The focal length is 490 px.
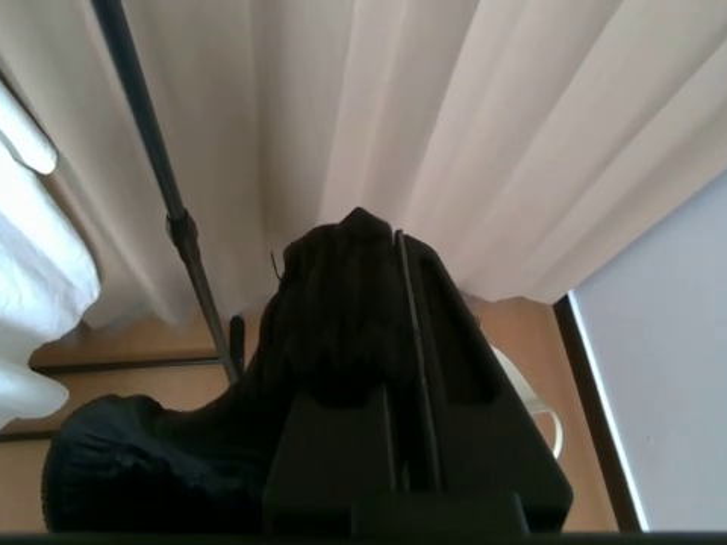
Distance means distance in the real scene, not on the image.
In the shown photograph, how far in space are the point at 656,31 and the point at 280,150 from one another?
0.55m

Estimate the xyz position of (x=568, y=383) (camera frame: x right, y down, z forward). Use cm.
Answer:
(60.1, 32.6, 145.5)

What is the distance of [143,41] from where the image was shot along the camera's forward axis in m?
0.56

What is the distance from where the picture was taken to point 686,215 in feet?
3.44

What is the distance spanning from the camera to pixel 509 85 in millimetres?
704

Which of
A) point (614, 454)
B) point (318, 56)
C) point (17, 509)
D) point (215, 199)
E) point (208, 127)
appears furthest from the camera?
point (614, 454)

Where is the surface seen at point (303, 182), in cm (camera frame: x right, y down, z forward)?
(-10.2, -15.5, 85.8)

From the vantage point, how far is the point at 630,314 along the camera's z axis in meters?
1.23

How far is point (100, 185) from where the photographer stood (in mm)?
791

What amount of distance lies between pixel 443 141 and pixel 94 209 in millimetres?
586

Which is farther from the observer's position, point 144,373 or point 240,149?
point 144,373

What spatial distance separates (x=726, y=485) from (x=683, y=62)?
2.691ft

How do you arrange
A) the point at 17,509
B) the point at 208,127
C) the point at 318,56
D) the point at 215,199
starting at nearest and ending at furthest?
the point at 318,56 → the point at 208,127 → the point at 215,199 → the point at 17,509

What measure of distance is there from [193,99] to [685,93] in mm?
731

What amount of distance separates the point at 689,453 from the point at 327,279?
126.8 cm

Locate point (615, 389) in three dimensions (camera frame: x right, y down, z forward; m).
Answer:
(0.661, 0.308, 1.305)

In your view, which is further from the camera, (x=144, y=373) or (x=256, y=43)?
(x=144, y=373)

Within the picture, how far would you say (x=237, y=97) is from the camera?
0.73 m

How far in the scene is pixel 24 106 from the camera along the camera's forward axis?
2.103ft

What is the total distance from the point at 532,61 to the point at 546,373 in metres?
1.03

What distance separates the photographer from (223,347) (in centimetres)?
92.7

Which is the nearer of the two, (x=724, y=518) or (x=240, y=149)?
(x=240, y=149)

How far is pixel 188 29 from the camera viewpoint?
57.4cm
